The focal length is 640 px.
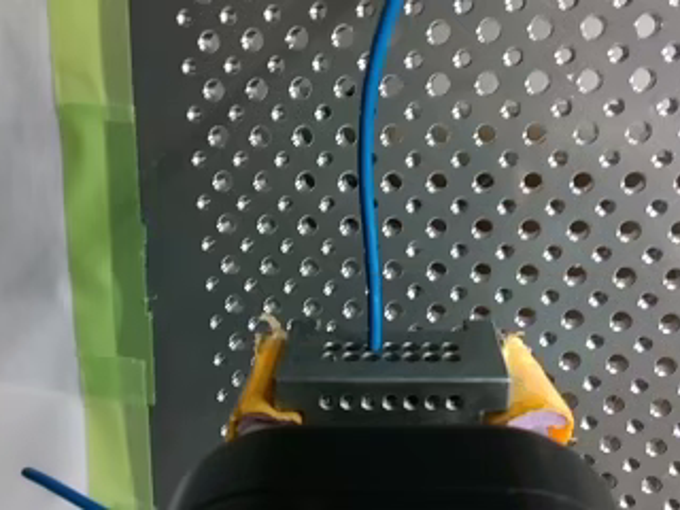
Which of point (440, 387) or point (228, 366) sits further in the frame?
point (228, 366)

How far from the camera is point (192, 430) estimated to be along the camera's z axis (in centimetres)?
34.4

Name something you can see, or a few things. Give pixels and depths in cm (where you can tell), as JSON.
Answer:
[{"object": "black connector", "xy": [396, 368], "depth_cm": 11.3}, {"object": "blue cable", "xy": [366, 192]}, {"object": "perforated table", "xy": [617, 213], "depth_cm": 26.2}]

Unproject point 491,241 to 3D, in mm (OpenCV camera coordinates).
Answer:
(67, -6, 278)

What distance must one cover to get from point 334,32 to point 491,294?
132mm

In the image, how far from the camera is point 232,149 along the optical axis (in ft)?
0.975

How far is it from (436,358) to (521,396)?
0.017m

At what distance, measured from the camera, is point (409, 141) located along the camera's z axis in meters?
0.276

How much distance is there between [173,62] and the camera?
0.294 m

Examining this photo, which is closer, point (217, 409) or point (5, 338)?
point (217, 409)

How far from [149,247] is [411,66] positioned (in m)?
0.153

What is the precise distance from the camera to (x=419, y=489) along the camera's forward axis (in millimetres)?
75

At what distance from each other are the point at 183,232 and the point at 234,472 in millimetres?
247

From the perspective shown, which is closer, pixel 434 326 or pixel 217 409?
pixel 434 326

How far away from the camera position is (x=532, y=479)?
75mm

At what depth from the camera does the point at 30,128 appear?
12.73 inches

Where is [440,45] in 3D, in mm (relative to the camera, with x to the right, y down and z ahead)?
(41, -86, 263)

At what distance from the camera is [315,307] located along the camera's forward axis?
30.8cm
